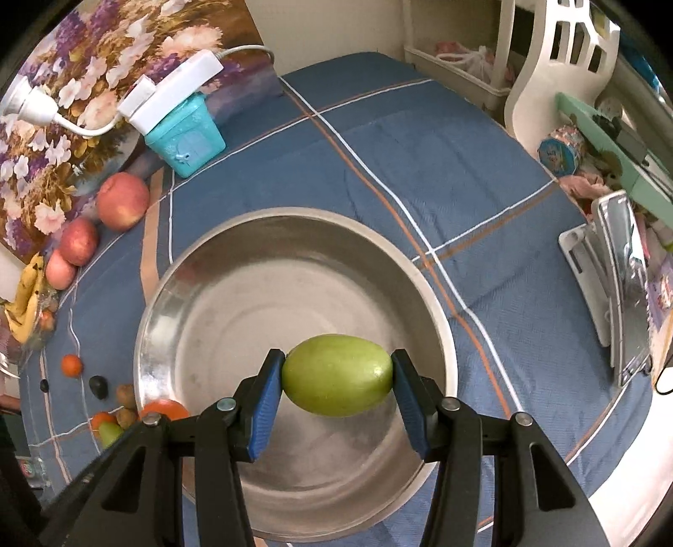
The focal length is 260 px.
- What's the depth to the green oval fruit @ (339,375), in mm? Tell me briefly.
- Approximately 100 mm.
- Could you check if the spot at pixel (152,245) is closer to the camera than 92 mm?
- no
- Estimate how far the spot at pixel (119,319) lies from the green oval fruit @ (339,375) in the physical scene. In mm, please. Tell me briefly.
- The distance is about 270 mm.
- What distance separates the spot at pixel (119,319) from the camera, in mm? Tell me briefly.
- Around 214 mm.
